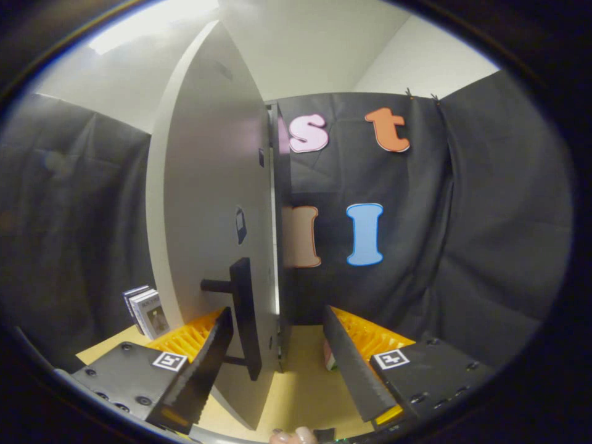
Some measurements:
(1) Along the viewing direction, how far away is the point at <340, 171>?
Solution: 33.2 inches
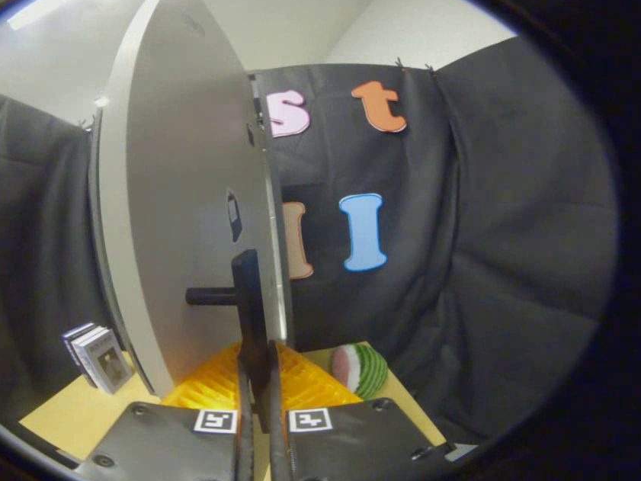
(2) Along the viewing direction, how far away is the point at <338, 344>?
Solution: 38.9 inches
